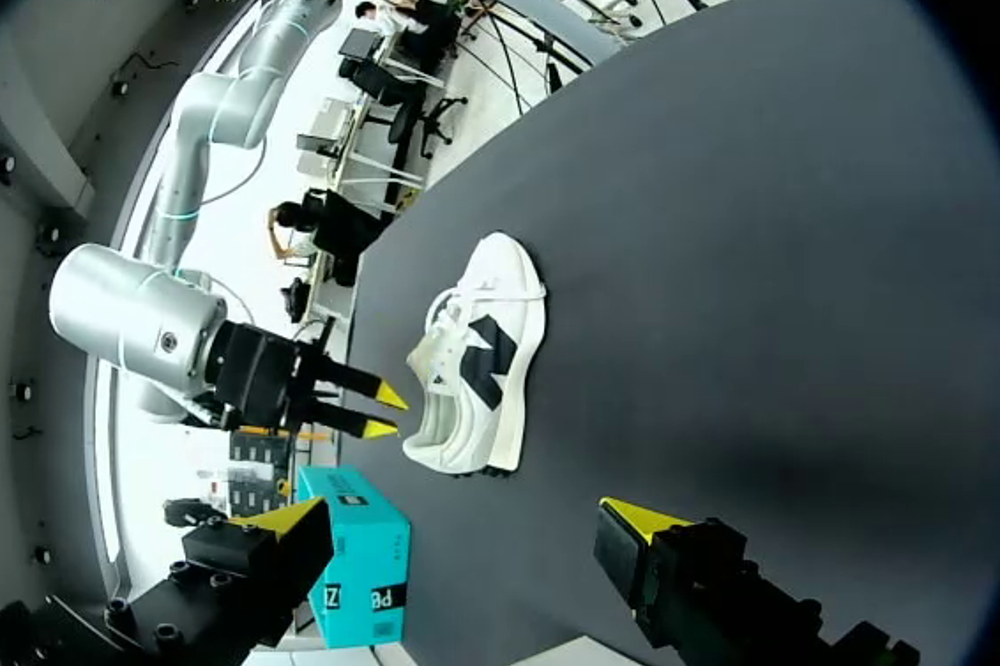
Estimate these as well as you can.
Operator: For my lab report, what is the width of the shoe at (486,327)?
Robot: 12.0 cm
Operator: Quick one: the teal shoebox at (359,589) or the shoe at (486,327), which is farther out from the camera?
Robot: The teal shoebox
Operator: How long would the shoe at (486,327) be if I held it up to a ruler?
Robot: 27.9 cm
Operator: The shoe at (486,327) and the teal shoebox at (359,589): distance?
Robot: 51.8 cm
